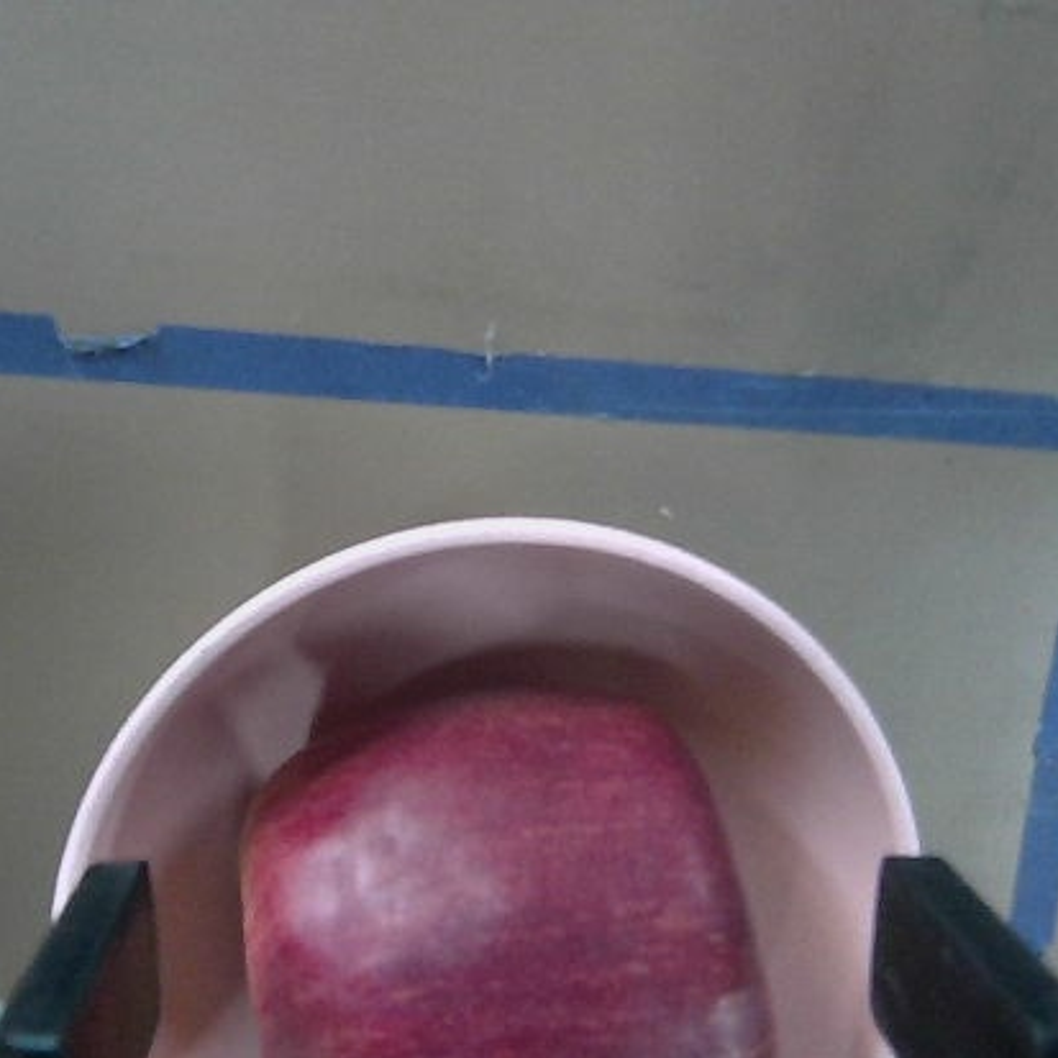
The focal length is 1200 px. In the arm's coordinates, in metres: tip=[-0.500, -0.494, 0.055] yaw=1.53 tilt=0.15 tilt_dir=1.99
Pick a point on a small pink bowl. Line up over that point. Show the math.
Small pink bowl: at (201, 690)
Going straight down, the gripper lands at: (509, 900)
Gap right in the image: about -0.041 m
Gap up in the image: about 0.026 m
Image right, in the arm's axes = (cos(yaw), sin(yaw)) = (cos(1.53), sin(1.53)) = (0.041, 0.999)
Image up, in the arm's axes = (-sin(yaw), cos(yaw)) = (-0.999, 0.041)
Move = gap right * image right + gap up * image up = -0.041 * (0.041, 0.999) + 0.026 * (-0.999, 0.041) = (-0.028, -0.040) m
New position = tip + move = (-0.500, -0.494) + (-0.028, -0.040) = (-0.528, -0.534) m
Distance to move = sqrt((-0.028)^2 + (-0.040)^2) = 0.049 m
Already lined up (within 0.02 m)? 0.049 >= 0.02, so no
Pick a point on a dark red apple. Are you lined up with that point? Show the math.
Dark red apple: at (505, 949)
Going straight down, the gripper lands at: (509, 900)
Gap right in the image: about -0.002 m
Gap up in the image: about -0.003 m
Image right, in the arm's axes = (cos(yaw), sin(yaw)) = (cos(1.53), sin(1.53)) = (0.041, 0.999)
Image up, in the arm's axes = (-sin(yaw), cos(yaw)) = (-0.999, 0.041)
Move = gap right * image right + gap up * image up = -0.002 * (0.041, 0.999) + (-0.003) * (-0.999, 0.041) = (0.003, -0.002) m
New position = tip + move = (-0.500, -0.494) + (0.003, -0.002) = (-0.497, -0.496) m
Distance to move = sqrt(0.003^2 + (-0.002)^2) = 0.004 m
Lined up (within 0.02 m)? 0.004 < 0.02, so yes
